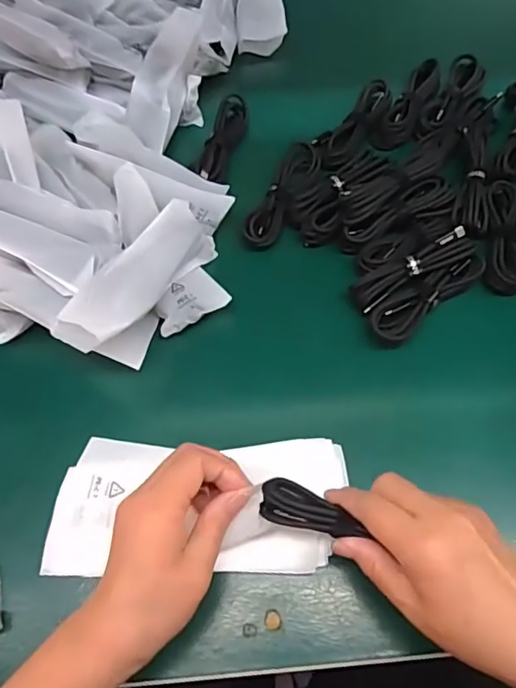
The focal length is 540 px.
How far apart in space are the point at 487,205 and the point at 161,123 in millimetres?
307

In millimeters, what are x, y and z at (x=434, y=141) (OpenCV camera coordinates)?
(167, -192, 512)

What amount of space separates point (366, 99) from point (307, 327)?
0.822ft

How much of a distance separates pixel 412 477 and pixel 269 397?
5.06 inches

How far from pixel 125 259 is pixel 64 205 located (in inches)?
3.24

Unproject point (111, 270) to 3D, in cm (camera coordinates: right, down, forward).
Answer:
(-11.0, -5.5, 40.7)

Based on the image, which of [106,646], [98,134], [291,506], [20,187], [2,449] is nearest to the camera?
[106,646]

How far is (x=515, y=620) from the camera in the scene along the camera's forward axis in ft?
0.884

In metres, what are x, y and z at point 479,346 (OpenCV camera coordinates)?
(0.177, 0.002, 0.430)

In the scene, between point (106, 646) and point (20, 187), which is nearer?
point (106, 646)

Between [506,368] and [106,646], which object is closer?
[106,646]

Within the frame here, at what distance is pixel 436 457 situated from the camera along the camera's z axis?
0.414 meters

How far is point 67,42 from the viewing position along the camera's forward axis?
0.505 metres

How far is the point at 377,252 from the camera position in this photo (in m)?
0.456

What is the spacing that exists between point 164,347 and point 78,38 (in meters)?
0.321

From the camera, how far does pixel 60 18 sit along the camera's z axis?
53.6 cm

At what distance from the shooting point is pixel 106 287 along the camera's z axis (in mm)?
398

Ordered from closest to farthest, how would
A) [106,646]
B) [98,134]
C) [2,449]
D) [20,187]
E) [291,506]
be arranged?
[106,646], [291,506], [2,449], [20,187], [98,134]

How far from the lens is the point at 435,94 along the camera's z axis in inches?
21.46

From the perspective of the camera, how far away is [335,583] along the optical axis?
0.358 metres

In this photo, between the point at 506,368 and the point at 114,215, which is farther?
the point at 114,215

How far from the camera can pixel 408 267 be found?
441mm

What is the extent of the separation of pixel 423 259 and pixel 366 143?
14.4 centimetres
